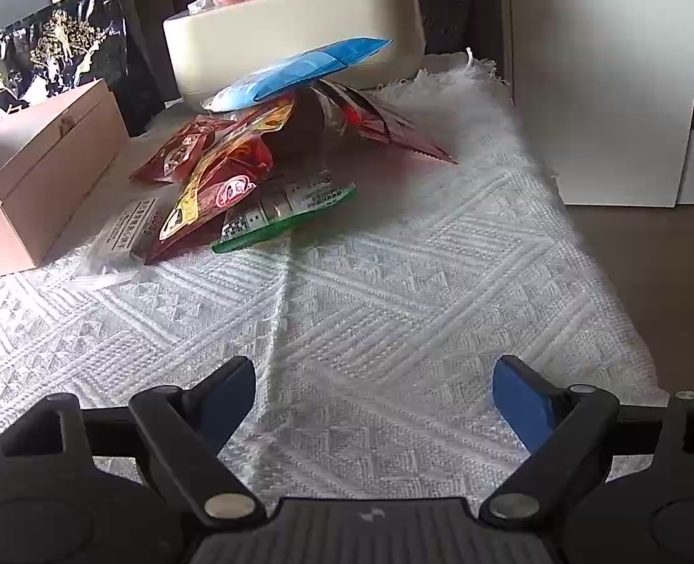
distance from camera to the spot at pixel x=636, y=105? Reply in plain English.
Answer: Looks like 856 millimetres.
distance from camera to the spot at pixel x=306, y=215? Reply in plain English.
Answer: Looks like 223 millimetres.
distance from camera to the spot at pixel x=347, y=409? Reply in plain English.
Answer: Looks like 163 millimetres.
